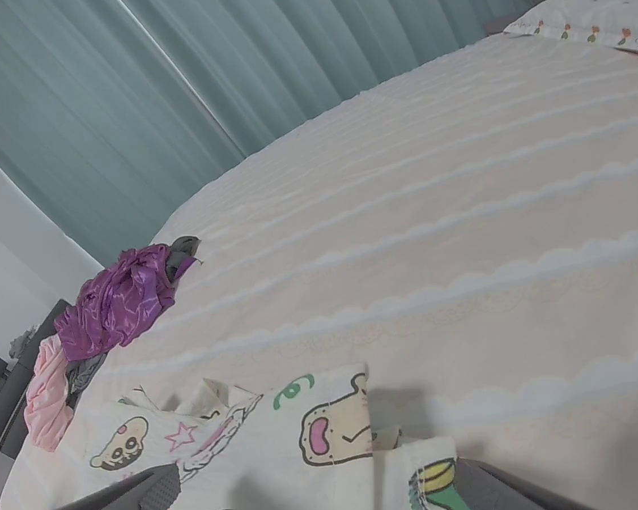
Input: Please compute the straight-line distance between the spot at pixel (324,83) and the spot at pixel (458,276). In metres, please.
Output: ~1.38 m
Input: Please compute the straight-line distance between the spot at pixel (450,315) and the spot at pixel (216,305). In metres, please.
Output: ~0.27 m
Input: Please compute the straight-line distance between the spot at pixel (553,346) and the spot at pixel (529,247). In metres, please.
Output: ~0.07 m
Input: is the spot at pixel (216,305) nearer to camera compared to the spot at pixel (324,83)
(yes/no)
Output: yes
